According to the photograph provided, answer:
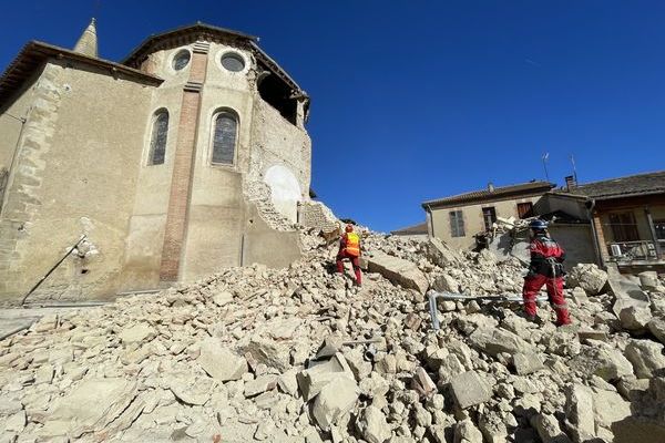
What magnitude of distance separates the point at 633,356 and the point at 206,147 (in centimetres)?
1231

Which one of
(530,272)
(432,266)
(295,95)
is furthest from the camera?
(295,95)

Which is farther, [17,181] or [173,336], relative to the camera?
[17,181]

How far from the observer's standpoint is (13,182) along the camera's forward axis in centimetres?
932

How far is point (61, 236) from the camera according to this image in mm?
9859

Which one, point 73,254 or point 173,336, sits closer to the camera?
point 173,336

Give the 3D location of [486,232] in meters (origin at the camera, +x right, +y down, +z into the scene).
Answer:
(9.78, 0.67, 19.98)

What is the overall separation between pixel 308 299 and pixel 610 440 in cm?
526

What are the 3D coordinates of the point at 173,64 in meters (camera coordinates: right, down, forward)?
(-6.55, -6.46, 12.92)

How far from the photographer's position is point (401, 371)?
4.46 meters

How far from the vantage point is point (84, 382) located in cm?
484

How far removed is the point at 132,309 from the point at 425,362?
6.93m

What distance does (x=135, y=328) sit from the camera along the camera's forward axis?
6297 millimetres

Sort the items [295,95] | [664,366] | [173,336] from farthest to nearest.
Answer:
1. [295,95]
2. [173,336]
3. [664,366]

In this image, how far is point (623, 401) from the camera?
11.1ft

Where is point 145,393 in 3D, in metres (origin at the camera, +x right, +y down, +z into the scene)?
(-2.82, 2.60, 4.73)

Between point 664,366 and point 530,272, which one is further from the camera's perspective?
point 530,272

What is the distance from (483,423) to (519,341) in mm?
1372

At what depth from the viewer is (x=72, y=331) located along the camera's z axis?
21.4ft

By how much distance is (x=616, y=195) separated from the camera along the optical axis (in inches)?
588

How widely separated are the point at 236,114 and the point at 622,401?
13.0 meters

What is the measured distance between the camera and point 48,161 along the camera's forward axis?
9.98 m

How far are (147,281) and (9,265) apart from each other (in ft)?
11.5
